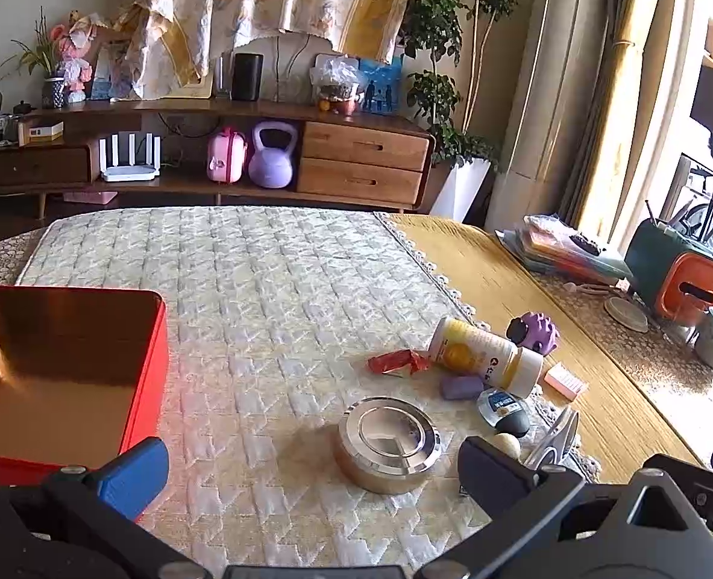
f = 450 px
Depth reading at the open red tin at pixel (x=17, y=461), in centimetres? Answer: 17.7 centimetres
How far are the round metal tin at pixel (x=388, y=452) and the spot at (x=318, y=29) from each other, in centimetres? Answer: 174.7 centimetres
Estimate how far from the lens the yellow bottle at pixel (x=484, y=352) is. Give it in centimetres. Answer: 39.9 centimetres
